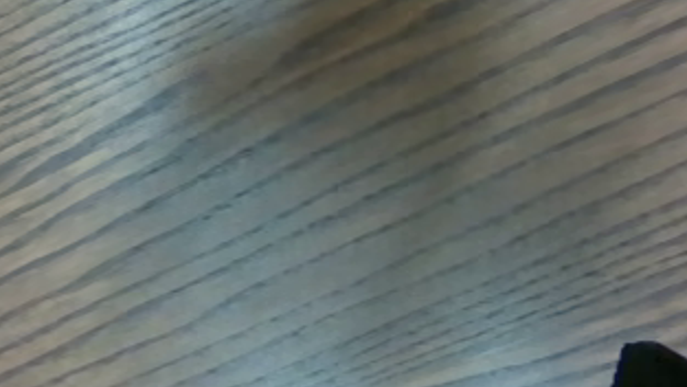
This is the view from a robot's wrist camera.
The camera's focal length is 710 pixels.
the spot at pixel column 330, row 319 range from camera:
9 in
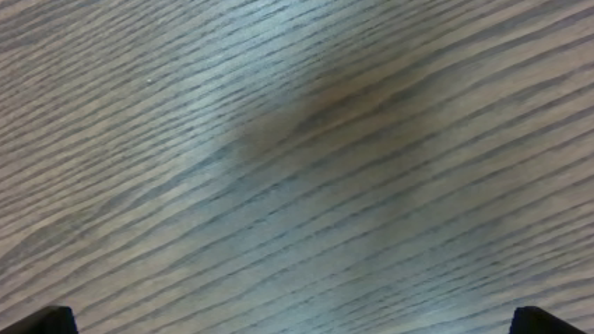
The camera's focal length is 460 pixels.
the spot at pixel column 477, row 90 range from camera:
8 in
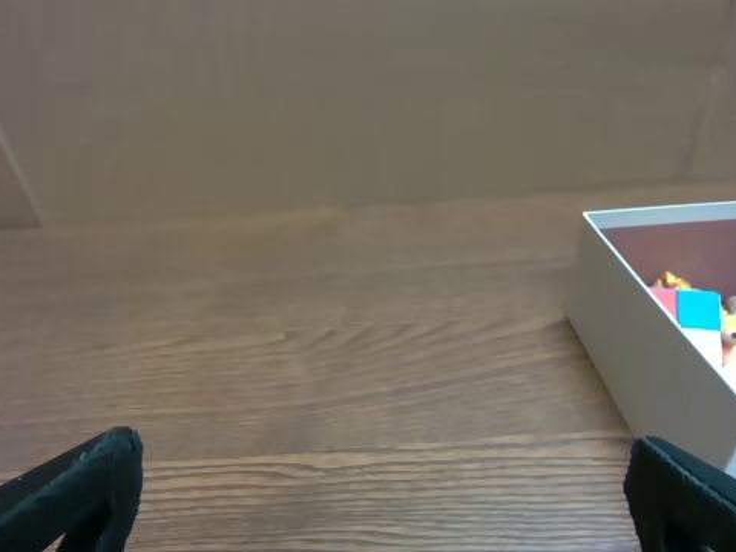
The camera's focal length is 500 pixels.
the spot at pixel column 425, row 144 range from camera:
23 in
